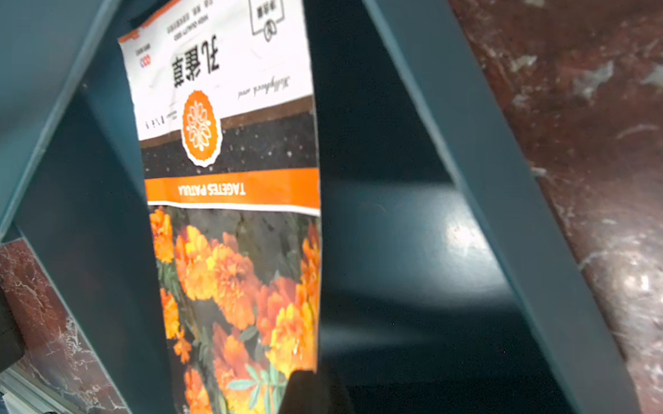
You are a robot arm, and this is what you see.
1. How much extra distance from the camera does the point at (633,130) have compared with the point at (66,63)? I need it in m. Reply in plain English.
That's about 0.022 metres.
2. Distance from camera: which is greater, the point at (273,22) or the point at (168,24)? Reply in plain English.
Farther: the point at (168,24)
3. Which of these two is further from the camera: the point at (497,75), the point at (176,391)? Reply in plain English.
That's the point at (176,391).
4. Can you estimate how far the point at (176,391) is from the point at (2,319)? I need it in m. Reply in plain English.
Estimated: 0.389 metres.
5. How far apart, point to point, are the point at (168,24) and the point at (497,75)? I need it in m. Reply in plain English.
That's roughly 0.110 metres.
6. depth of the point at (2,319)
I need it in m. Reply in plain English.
0.420 metres from the camera.
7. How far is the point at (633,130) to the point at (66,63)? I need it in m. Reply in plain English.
Close to 0.145 metres.
